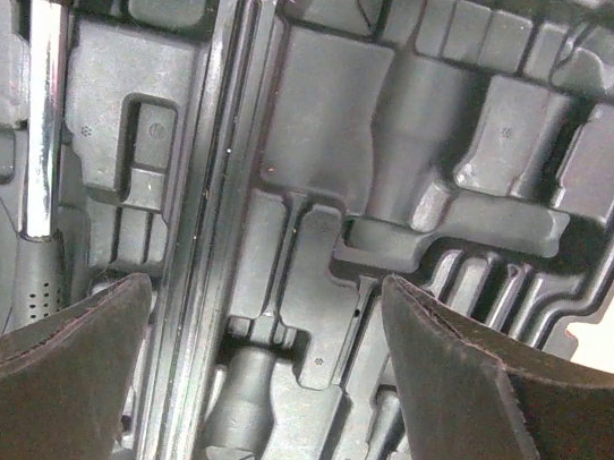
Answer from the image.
[INFO] nearer to lens (point (31, 117) / point (256, 273)): Point (31, 117).
[INFO] camera depth of point (206, 115): 13.7 cm.
[INFO] 3D dist point (471, 145) to point (414, 81): 3.1 cm.
[INFO] point (471, 145) depth: 15.4 cm.
[INFO] point (190, 25) depth from viewpoint: 15.0 cm.
